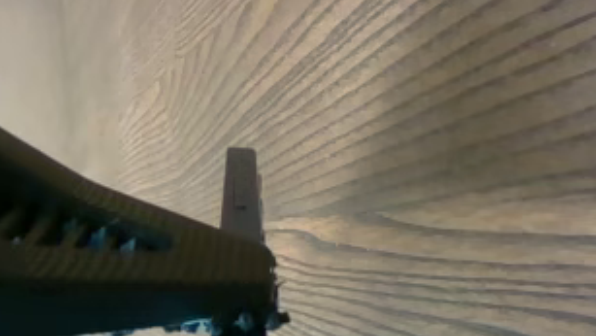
- Distance from camera to pixel column 517, row 171: does it exceed 0.08 metres? True or false?
- True
- I need to know which of pixel column 251, row 49 and pixel column 560, row 162 is farther from the camera.
- Pixel column 251, row 49
- From where this photo was taken, how far away is pixel column 72, row 303?
- 0.073 metres
- Which has the larger depth value, pixel column 113, row 181 or pixel column 441, row 317?
- Pixel column 113, row 181
- Depth estimate for pixel column 505, row 325, please.
- 0.197 metres
- how far apart pixel column 441, row 317 and pixel column 251, row 49
- 0.192 metres
- Length of the straight line joining pixel column 517, row 171 and pixel column 505, row 325?
- 0.048 metres
